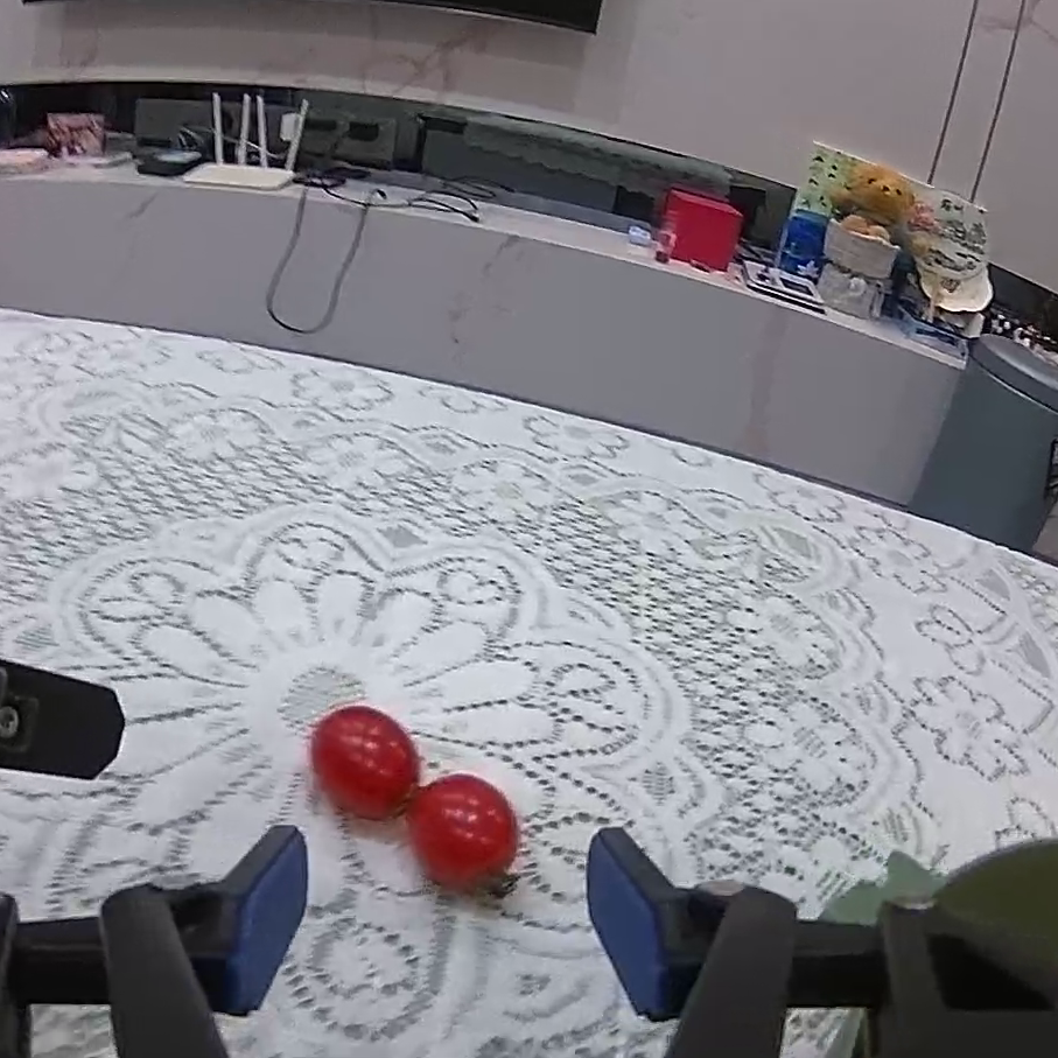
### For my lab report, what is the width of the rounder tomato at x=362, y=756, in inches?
Around 1.4 in, I'd say.

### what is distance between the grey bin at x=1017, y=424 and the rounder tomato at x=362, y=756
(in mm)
It's about 1360 mm.

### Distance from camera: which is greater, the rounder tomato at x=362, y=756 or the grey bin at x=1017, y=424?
The more distant is the grey bin.

